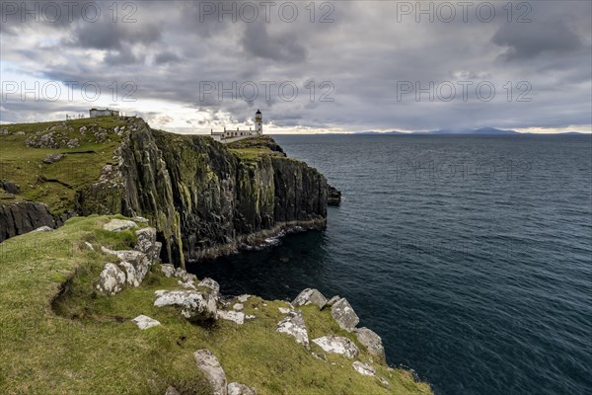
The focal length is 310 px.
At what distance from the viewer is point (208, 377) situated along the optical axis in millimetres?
14312

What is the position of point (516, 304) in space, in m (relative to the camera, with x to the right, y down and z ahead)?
(30.70, 14.90, 43.19)

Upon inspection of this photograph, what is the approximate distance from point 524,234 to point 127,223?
76912 mm

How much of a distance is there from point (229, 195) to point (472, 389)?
2095 inches

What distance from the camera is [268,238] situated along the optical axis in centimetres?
7281

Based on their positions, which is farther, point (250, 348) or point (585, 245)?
point (585, 245)

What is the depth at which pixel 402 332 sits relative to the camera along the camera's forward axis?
38.2 metres

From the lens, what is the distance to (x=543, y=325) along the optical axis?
38812 millimetres

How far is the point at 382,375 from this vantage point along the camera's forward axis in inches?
902

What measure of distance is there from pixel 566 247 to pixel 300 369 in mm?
67894

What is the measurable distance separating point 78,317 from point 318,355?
14664mm

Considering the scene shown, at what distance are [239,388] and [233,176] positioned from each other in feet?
191

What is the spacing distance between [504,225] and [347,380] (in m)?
72.1

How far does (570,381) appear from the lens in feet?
102

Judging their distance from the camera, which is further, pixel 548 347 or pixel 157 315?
pixel 548 347

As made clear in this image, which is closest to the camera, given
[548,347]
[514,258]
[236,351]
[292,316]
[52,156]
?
[236,351]

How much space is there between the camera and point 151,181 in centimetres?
4888

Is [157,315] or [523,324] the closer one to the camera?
[157,315]

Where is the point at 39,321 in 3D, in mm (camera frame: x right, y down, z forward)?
(-11659, 5638, 14125)

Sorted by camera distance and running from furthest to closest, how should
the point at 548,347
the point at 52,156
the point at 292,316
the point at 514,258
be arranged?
the point at 514,258 > the point at 52,156 > the point at 548,347 > the point at 292,316

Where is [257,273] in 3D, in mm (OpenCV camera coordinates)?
(-6934, 13429, 55188)

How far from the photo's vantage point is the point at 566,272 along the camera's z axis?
5150 cm

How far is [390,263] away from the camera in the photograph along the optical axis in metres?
57.0
